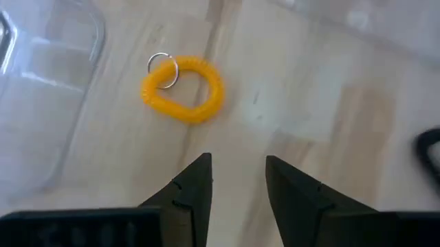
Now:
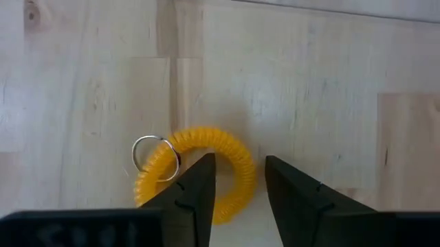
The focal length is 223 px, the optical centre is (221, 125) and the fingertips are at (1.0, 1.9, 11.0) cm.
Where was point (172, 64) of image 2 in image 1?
[213, 28]
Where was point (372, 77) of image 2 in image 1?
[341, 74]
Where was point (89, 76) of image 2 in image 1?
[157, 20]
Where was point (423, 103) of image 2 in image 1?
[373, 97]
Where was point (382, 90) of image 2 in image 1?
[346, 83]
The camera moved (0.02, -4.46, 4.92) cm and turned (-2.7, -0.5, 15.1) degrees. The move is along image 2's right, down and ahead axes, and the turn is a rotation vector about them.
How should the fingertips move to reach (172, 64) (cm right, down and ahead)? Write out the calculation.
Same point in image 1: (213, 28)
Lens distortion: small
Corrected for the turn = (213, 28) rotated by (2.7, 0.5, -15.1) degrees = (188, 21)
Parallax in y = 21 - 64 = -43 px
Pixels from centre = 21 - 125 = -104 px
Depth = (focal length * move down - pixels from centre * move ahead) / parallax = (223 * (-4.46) - (-104) * 4.92) / (-43) = (-994.58 - (-511.68)) / (-43) = -482.9 / (-43) = 11.2 cm
Right of the camera = (x - centre x) * depth / focal length = (172 - 221) * 11.2 / 223 = -2.5 cm
Down from the camera = (y - centre y) * depth / focal length = (64 - 125) * 11.2 / 223 = -3.1 cm
Offset = (right, down, depth) - fingertips = (-2.5, -3.1, 11.2) - (1.0, 1.9, 11.0) = (-3.5, -5.0, 0.2) cm
Between the fingers? no
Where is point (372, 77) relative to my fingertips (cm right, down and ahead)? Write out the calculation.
Same point in image 1: (341, 74)
Lens distortion: small
Corrected for the turn = (341, 74) rotated by (2.7, 0.5, -15.1) degrees = (326, 32)
Parallax in x = 326 - 372 = -46 px
Pixels from centre = 326 - 221 = 105 px
Depth = (focal length * move right - pixels from centre * move ahead) / parallax = (223 * 0.02 - 105 * 4.92) / (-46) = (4.46 - 516.6) / (-46) = -512.14 / (-46) = 11.1 cm
Right of the camera = (x - centre x) * depth / focal length = (372 - 221) * 11.1 / 223 = 7.5 cm
Down from the camera = (y - centre y) * depth / focal length = (77 - 125) * 11.1 / 223 = -2.4 cm
Offset = (right, down, depth) - fingertips = (7.5, -2.4, 11.1) - (1.0, 1.9, 11.0) = (6.5, -4.3, 0.1) cm
Between the fingers? no
